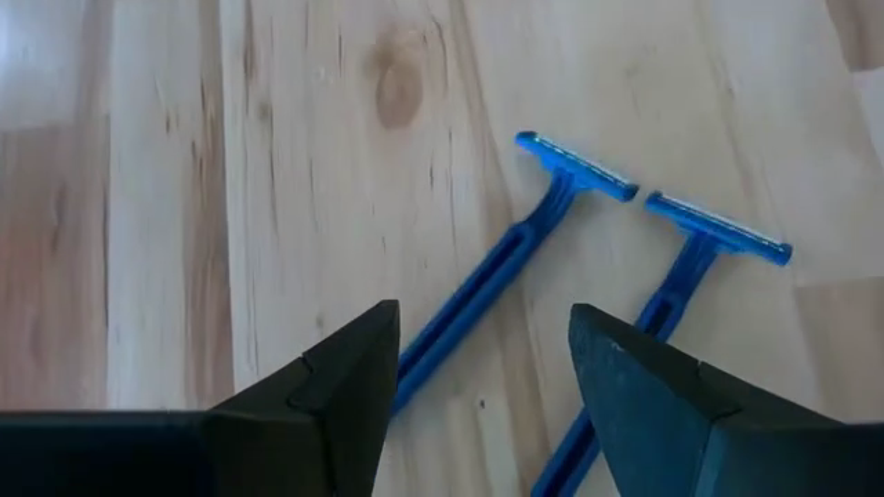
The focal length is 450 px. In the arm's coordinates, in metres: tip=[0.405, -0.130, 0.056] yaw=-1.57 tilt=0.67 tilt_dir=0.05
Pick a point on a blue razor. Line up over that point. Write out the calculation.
Blue razor: at (716, 235)
Where the gripper would land: (482, 347)
Offset right in the picture ≈ 0.070 m
Offset up in the picture ≈ 0.029 m
Picture right, in the arm's axes = (cos(yaw), sin(yaw)) = (cos(-1.57), sin(-1.57)) = (0.001, -1.000)
Picture up, in the arm's axes = (-sin(yaw), cos(yaw)) = (1.000, 0.001)
Move = offset right × picture right + offset up × picture up = 0.070 × (0.001, -1.000) + 0.029 × (1.000, 0.001) = (0.029, -0.070) m
Goal = tip + move = (0.405, -0.130) + (0.029, -0.070) = (0.434, -0.200) m
Length of the move = √(0.029² + (-0.070)²) = 0.076 m
Lined up before moving (within 0.02 m)? 0.076 ≥ 0.02, so no
